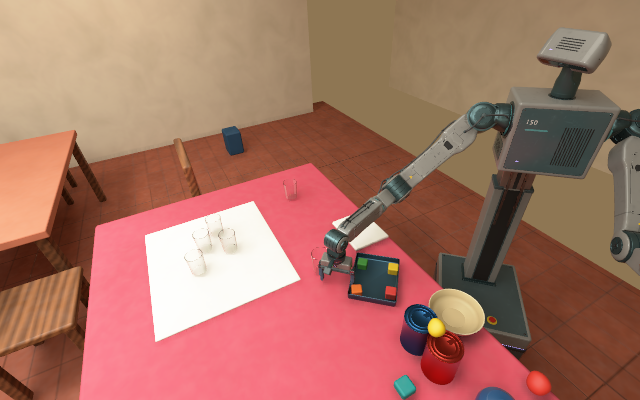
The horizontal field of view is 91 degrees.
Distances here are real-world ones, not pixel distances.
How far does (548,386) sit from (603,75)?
334.0 cm

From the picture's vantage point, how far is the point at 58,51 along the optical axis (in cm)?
318.2

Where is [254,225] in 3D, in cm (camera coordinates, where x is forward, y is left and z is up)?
(155.9, 32.2, -12.5)

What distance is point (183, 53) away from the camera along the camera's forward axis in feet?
12.107

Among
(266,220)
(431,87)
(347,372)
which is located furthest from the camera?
(431,87)

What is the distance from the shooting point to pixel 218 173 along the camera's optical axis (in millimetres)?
3492

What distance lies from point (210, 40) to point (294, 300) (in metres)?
3.613

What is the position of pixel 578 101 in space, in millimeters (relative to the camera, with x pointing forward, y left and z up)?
(1055, -860, 328)

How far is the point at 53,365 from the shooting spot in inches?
71.73

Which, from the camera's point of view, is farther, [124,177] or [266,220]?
[124,177]

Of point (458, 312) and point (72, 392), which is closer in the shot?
point (458, 312)

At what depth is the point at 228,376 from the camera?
98.8 centimetres

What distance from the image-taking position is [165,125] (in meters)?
3.996

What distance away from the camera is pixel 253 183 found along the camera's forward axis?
188.3 cm

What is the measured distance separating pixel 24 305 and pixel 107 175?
7.446 feet

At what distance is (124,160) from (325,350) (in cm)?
380.4

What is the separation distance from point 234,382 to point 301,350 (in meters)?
0.223

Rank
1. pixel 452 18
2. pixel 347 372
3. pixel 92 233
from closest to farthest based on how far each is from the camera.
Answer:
pixel 347 372
pixel 92 233
pixel 452 18

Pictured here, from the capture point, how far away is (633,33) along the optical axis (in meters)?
2.691

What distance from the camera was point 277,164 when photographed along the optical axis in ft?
11.798

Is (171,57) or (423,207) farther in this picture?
(171,57)

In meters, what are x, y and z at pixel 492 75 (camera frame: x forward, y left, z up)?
(3.918, -2.131, 1.538)

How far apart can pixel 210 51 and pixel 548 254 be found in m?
3.991
